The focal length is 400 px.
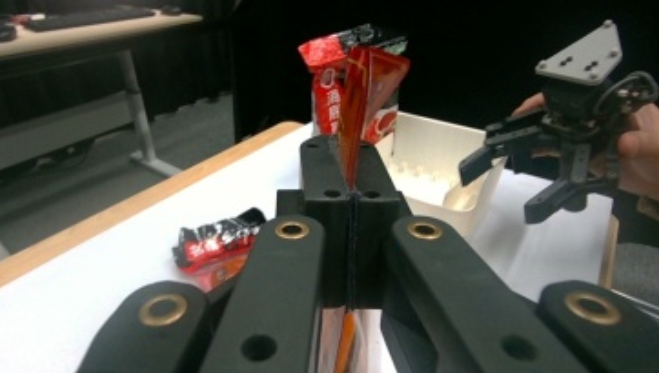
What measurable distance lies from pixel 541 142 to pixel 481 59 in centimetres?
51.6

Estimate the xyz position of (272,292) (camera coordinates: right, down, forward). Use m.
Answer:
(-0.009, 0.016, 0.060)

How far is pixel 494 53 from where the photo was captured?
807mm

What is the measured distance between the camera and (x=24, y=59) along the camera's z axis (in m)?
0.962

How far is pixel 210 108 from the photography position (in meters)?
2.669

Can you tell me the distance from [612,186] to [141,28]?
136.3 cm

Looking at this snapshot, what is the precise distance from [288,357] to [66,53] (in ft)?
4.245

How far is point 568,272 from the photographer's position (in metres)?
0.441

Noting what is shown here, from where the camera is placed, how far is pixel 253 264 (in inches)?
2.58

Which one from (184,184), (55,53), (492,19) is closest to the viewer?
(184,184)

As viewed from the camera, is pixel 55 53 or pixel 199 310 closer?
pixel 199 310

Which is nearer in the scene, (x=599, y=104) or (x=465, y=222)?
(x=599, y=104)

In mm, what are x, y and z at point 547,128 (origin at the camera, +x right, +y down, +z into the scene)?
(198, -53, 370)

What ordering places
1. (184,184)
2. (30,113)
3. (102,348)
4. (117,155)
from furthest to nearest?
1. (117,155)
2. (30,113)
3. (184,184)
4. (102,348)

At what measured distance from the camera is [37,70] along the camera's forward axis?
99.7 centimetres

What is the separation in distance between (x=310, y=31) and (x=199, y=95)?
149.2 centimetres

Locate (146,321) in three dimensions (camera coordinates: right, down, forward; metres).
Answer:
(-0.025, 0.018, 0.053)

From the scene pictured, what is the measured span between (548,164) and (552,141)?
0.293 m

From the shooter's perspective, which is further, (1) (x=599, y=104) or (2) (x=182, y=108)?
(2) (x=182, y=108)

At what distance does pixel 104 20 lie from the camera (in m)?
1.364

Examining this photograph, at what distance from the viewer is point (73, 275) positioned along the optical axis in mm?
416

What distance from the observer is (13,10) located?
5.212ft

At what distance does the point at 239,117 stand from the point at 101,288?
1.355 metres
